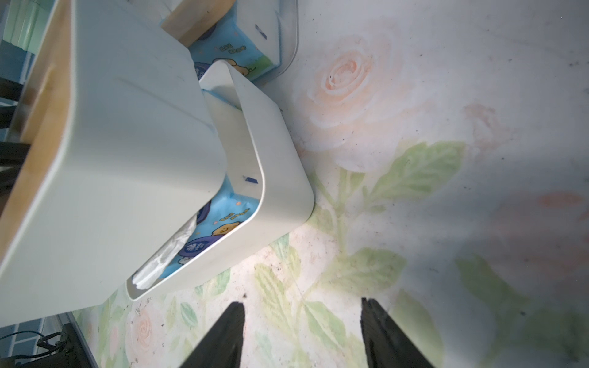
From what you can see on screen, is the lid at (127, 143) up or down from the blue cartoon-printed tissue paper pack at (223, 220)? up
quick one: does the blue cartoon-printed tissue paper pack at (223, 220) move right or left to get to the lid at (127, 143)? left
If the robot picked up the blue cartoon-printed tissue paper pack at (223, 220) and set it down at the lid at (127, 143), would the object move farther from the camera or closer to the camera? closer
